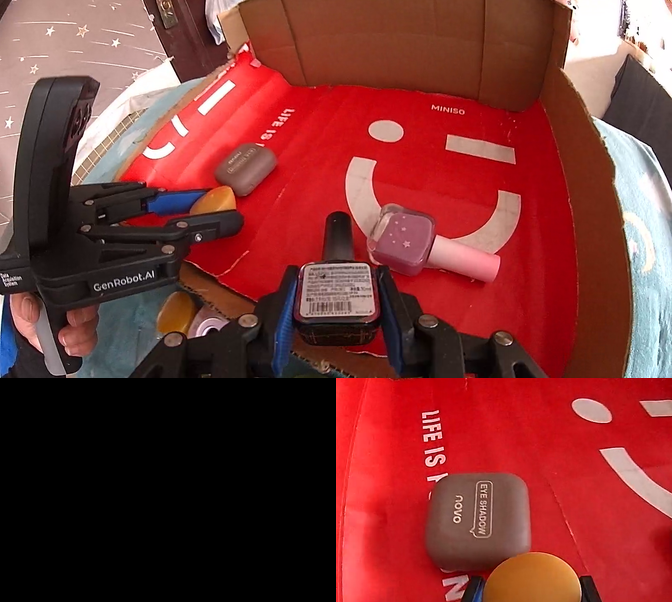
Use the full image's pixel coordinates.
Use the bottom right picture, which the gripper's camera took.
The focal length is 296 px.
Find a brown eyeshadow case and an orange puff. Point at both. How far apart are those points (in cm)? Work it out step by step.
Brown eyeshadow case: pixel (478, 525), depth ≈ 12.8 cm
Orange puff: pixel (531, 597), depth ≈ 10.5 cm
Difference across the image ≈ 3.4 cm
Depth difference = 12.8 − 10.5 = 2.3 cm
Straight-line distance = √(difference across the image² + depth difference²) = √(3.4² + 2.3²) = 4.1 cm
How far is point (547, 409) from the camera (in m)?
0.207
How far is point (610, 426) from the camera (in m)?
0.206
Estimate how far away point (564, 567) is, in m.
0.112
